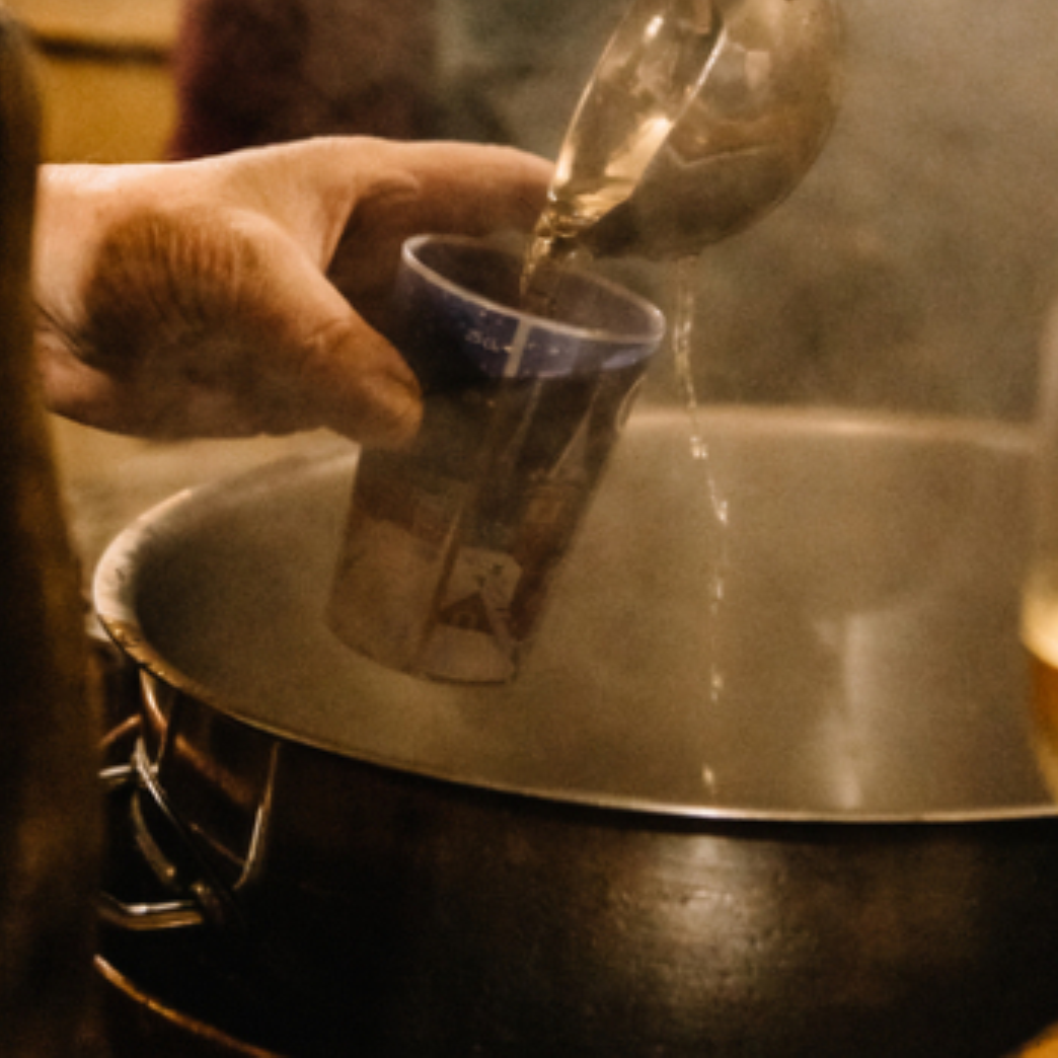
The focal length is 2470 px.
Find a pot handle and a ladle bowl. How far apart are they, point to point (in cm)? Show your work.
Pot handle: at (186, 858), depth ≈ 57.3 cm
Ladle bowl: at (703, 104), depth ≈ 62.3 cm
Gap in the image plane ≈ 21.8 cm
Depth gap = 62.3 − 57.3 = 5.0 cm
Distance = √(gap in the image plane² + depth gap²) = √(21.8² + 5.0²) = 22.4 cm
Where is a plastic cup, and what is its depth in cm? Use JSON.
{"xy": [484, 457], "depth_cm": 62.1}
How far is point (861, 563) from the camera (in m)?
0.785
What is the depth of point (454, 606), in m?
0.632
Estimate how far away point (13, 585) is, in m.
0.439
